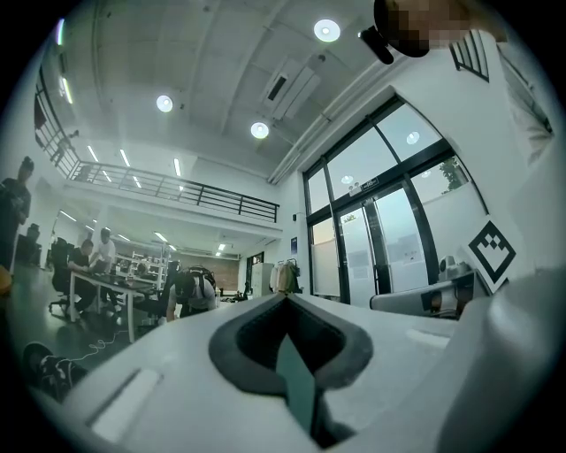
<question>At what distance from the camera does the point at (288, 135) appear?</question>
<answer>3.74 m</answer>
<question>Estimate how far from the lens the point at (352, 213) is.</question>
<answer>2.44 m</answer>
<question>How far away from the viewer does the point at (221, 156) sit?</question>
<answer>3.99 m</answer>
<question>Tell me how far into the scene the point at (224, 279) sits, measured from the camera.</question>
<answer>6.50 m</answer>
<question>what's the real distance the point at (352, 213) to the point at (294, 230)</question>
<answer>1.58 m</answer>
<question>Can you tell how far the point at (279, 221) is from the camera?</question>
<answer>4.41 m</answer>
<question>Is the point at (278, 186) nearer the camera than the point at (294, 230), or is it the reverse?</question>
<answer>the point at (294, 230)</answer>
